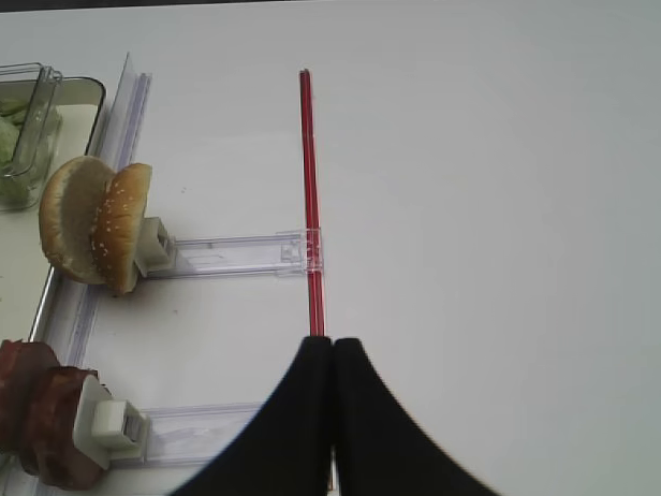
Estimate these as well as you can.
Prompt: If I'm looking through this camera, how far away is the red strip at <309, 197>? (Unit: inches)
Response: 15.3 inches

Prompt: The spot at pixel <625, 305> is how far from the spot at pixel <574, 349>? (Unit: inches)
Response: 2.0 inches

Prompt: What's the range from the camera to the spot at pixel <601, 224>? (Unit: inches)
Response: 14.7 inches

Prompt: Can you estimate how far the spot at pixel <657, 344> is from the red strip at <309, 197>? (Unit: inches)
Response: 9.6 inches

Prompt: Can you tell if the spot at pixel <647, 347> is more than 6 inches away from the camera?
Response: yes

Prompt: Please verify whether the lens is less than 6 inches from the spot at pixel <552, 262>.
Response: no

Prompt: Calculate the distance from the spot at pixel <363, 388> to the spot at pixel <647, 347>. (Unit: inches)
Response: 11.8 inches

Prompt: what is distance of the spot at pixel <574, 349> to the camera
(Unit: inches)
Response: 12.6 inches

